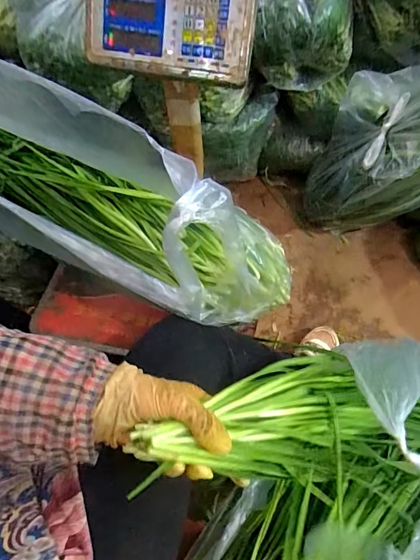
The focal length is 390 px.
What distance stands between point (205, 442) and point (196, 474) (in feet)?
0.093

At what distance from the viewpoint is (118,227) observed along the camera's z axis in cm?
52.1

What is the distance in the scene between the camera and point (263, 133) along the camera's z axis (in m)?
0.982

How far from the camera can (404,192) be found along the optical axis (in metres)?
0.809

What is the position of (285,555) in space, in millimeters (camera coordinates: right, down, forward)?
(75, 273, 348)

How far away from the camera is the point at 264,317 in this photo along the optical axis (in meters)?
0.874

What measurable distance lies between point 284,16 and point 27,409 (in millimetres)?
865

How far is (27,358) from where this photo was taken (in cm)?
30.9

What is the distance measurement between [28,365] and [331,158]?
33.23 inches

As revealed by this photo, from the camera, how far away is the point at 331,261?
3.099 feet

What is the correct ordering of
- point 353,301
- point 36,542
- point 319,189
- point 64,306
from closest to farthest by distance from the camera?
point 36,542 → point 64,306 → point 353,301 → point 319,189

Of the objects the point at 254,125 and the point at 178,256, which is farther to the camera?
the point at 254,125

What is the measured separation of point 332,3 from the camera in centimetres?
82.7

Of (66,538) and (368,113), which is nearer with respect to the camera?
(66,538)

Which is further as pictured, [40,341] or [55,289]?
[55,289]

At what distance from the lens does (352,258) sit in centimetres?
94.2

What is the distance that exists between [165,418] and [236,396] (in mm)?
69

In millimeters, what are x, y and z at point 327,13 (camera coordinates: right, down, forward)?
(242, -524, 821)

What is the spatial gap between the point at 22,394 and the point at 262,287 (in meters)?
0.254

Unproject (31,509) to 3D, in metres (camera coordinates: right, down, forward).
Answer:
(-0.146, 0.191, 0.320)

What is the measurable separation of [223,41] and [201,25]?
0.043 meters

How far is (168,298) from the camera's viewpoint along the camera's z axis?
0.443 meters

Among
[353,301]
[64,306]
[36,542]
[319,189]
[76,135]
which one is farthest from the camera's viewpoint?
[319,189]
